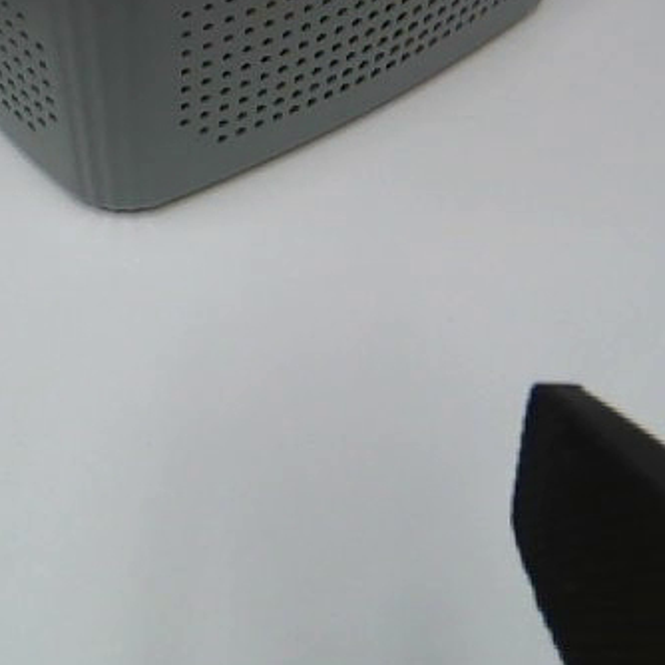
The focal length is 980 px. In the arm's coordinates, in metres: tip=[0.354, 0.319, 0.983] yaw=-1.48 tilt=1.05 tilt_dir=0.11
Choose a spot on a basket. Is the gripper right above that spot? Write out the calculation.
Basket: at (377, 26)
Where the gripper would land: below the picture
Offset right in the picture ≈ 0.077 m
Offset up in the picture ≈ 0.309 m
Picture right, in the arm's axes = (cos(yaw), sin(yaw)) = (cos(-1.48), sin(-1.48)) = (0.091, -0.996)
Picture up, in the arm's axes = (-sin(yaw), cos(yaw)) = (0.996, 0.091)
Move = offset right · picture right + offset up · picture up = 0.077 · (0.091, -0.996) + 0.309 · (0.996, 0.091) = (0.315, -0.049) m
Target = tip + move = (0.354, 0.319) + (0.315, -0.049) = (0.669, 0.270) m
Distance to move = √(0.315² + (-0.049)²) = 0.319 m
Lined up (within 0.02 m)? 0.319 ≥ 0.02, so no
